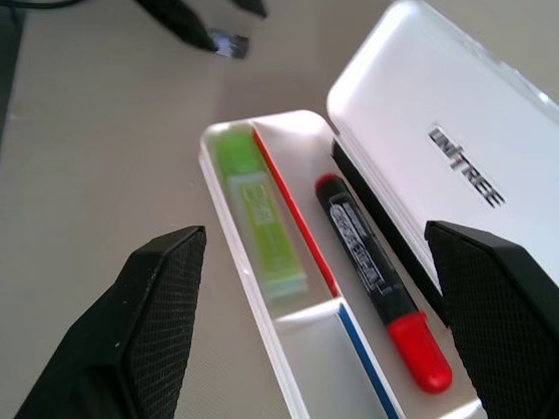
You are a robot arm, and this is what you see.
Question: Please identify which of the bright red cap at (421, 353) and the stubby lime-green marker at (256, 215) is nearest the camera.
Answer: the bright red cap

Question: Which is farther out, the flat white hard-plastic pencil case at (412, 204) or point (466, 305)?
Answer: the flat white hard-plastic pencil case at (412, 204)

Question: Which is further off, point (514, 210) or point (232, 213)?
Answer: point (232, 213)

Question: Roughly how much farther back than point (446, 300) is point (250, 280), in inches?
Answer: about 3.8 inches

Question: distance camera point (368, 168)
(in inches)
Answer: about 9.4 inches

Question: Give me the range from the camera to point (435, 204). (in inches)
Answer: about 8.0 inches

